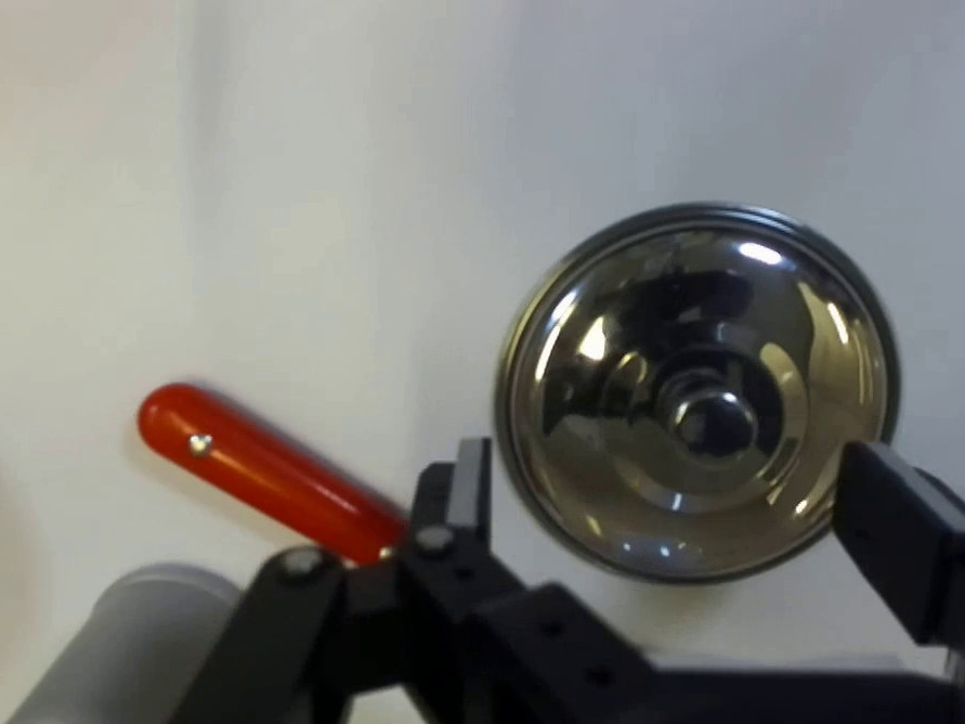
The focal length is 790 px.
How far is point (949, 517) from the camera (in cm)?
13.4
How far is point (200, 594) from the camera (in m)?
0.199
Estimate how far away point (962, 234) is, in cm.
17.4
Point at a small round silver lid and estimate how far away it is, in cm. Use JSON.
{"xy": [700, 325], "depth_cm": 17.0}
